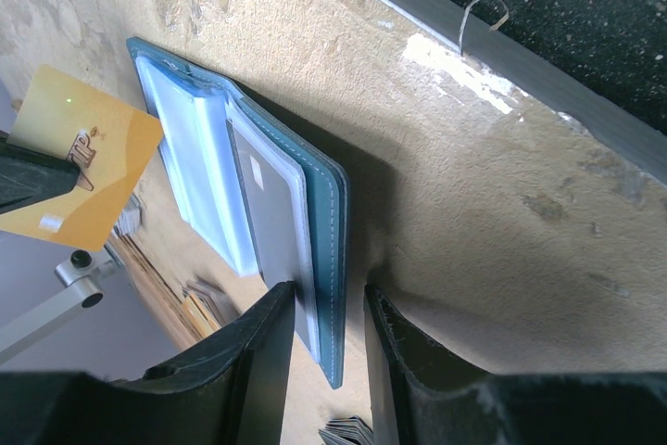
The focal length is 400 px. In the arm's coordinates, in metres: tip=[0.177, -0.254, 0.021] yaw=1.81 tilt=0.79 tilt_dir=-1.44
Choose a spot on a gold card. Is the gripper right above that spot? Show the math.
Gold card: pixel (116, 148)
Spot straight below the gripper: (328, 291)
Error right in the picture ≈ -0.126 m
Error up in the picture ≈ 0.013 m
Picture right, in the arm's axes = (cos(yaw), sin(yaw)) = (cos(1.81), sin(1.81)) = (-0.237, 0.972)
Picture up, in the arm's axes = (-sin(yaw), cos(yaw)) = (-0.972, -0.237)
Move = error right · picture right + error up · picture up = -0.126 · (-0.237, 0.972) + 0.013 · (-0.972, -0.237) = (0.017, -0.126) m
New position = tip + move = (0.177, -0.254) + (0.017, -0.126) = (0.194, -0.380) m
Distance to move = √(0.017² + (-0.126)²) = 0.127 m
Lined up (within 0.02 m)? 0.127 ≥ 0.02, so no
